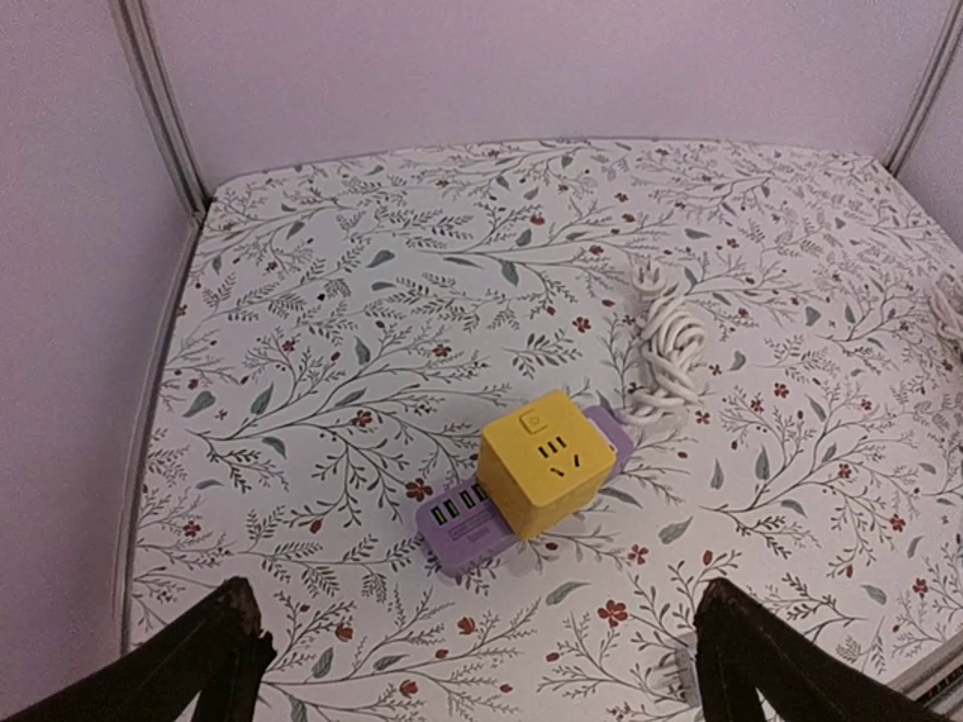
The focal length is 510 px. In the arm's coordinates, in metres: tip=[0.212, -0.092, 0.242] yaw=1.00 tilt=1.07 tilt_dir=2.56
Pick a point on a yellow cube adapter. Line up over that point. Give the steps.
Yellow cube adapter: at (546, 459)
Where the gripper would land: (472, 660)
Error right in the image ≈ 0.040 m
Error up in the image ≈ 0.106 m
Image right, in the arm's axes = (cos(yaw), sin(yaw)) = (cos(1.00), sin(1.00)) = (0.540, 0.841)
Image up, in the arm's axes = (-sin(yaw), cos(yaw)) = (-0.841, 0.540)
Move = error right · image right + error up · image up = 0.040 · (0.540, 0.841) + 0.106 · (-0.841, 0.540) = (-0.068, 0.091) m
Target = tip + move = (0.212, -0.092) + (-0.068, 0.091) = (0.144, -0.001) m
Distance to move = √((-0.068)² + 0.091²) = 0.114 m
Lined up before moving (within 0.02 m)? 0.114 ≥ 0.02, so no
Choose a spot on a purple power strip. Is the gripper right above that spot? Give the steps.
Purple power strip: at (462, 527)
Where the gripper would land: (472, 660)
Error right in the image ≈ -0.007 m
Error up in the image ≈ 0.085 m
Image right, in the arm's axes = (cos(yaw), sin(yaw)) = (cos(1.00), sin(1.00)) = (0.540, 0.841)
Image up, in the arm's axes = (-sin(yaw), cos(yaw)) = (-0.841, 0.540)
Move = error right · image right + error up · image up = -0.007 · (0.540, 0.841) + 0.085 · (-0.841, 0.540) = (-0.075, 0.040) m
Target = tip + move = (0.212, -0.092) + (-0.075, 0.040) = (0.137, -0.052) m
Distance to move = √((-0.075)² + 0.040²) = 0.085 m
Lined up (within 0.02 m)? 0.085 ≥ 0.02, so no
